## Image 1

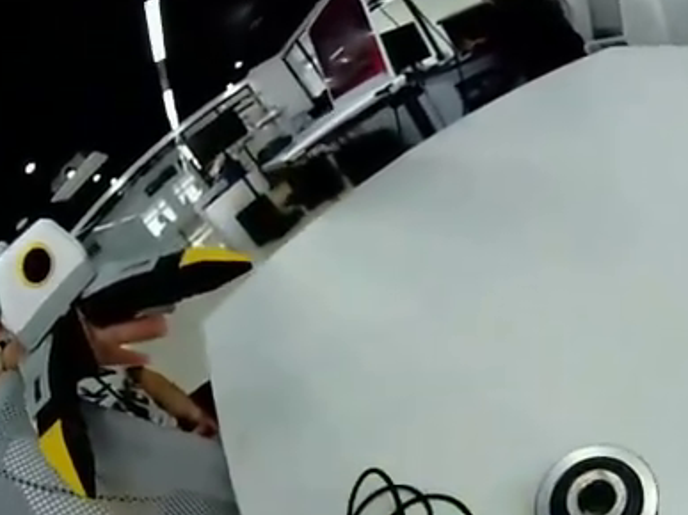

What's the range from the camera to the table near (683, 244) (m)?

0.149m

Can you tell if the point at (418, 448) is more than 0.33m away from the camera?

Nope

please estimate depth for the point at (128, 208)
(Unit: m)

4.978m

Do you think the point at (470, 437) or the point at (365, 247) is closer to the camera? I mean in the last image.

The point at (470, 437)

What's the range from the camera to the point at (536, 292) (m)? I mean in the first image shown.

0.191m

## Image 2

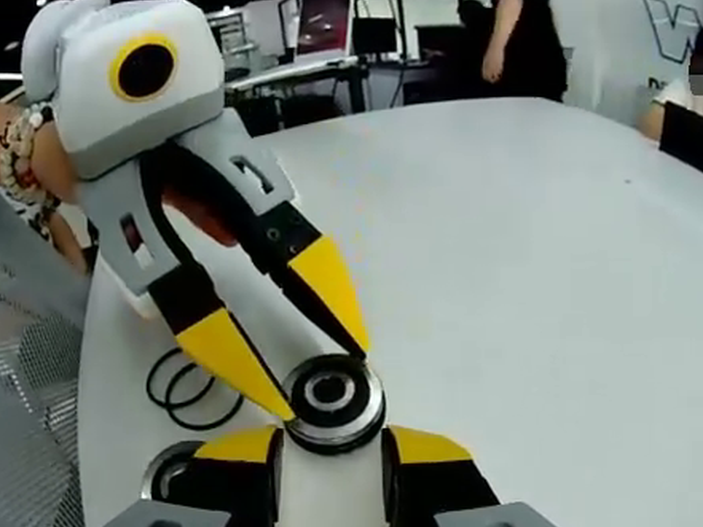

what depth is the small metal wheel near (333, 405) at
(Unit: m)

0.119m

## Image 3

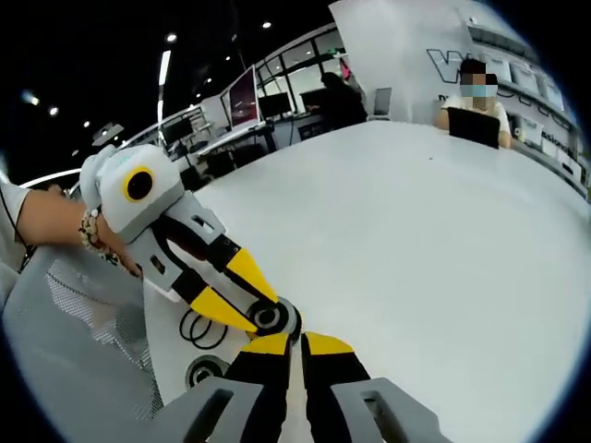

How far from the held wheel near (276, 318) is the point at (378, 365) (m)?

0.080m

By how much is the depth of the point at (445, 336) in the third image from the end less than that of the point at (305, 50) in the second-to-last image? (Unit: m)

0.553m

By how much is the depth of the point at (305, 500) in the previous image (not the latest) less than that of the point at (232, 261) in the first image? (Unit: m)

0.124m

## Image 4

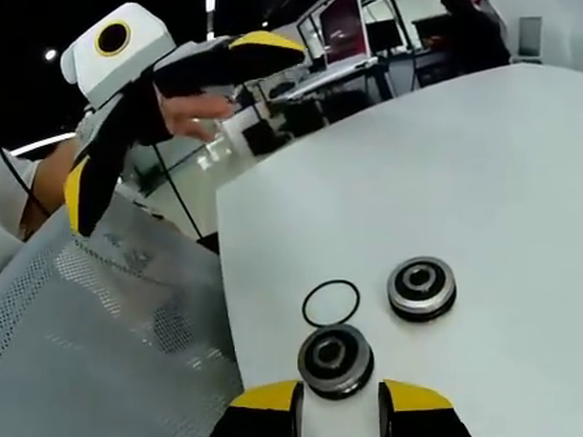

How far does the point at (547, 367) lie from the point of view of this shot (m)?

0.077m

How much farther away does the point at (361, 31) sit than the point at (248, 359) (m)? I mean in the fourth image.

0.404m

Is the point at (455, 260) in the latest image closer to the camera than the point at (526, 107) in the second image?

Yep

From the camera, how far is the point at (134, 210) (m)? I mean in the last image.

0.298m

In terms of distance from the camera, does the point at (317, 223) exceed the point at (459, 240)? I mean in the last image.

Yep

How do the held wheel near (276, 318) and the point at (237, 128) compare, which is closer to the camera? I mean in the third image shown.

The held wheel near (276, 318)

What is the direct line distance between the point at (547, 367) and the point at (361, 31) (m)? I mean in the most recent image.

0.762m

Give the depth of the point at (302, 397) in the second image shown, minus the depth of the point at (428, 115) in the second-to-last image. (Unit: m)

-1.453m

